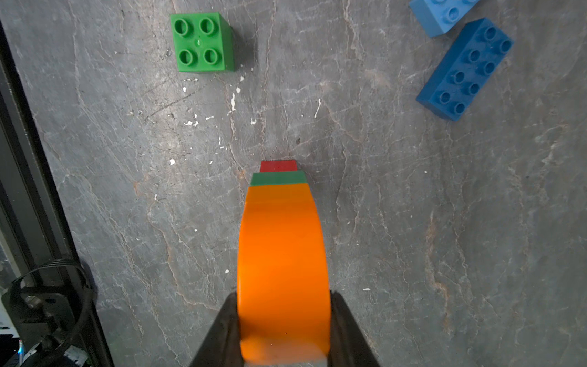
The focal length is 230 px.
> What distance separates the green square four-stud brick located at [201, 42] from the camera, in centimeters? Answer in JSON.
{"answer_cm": 14.6}
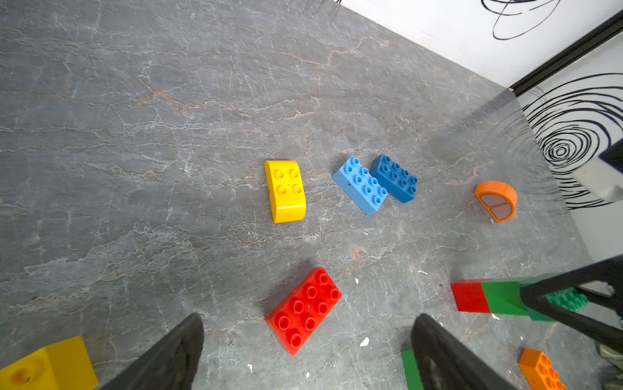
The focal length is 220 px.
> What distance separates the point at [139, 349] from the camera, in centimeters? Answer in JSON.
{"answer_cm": 15.0}
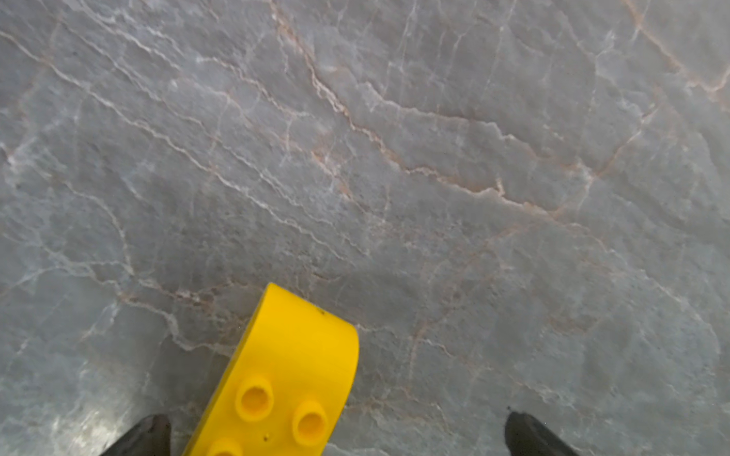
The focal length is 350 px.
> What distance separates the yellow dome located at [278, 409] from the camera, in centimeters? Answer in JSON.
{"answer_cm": 9.0}
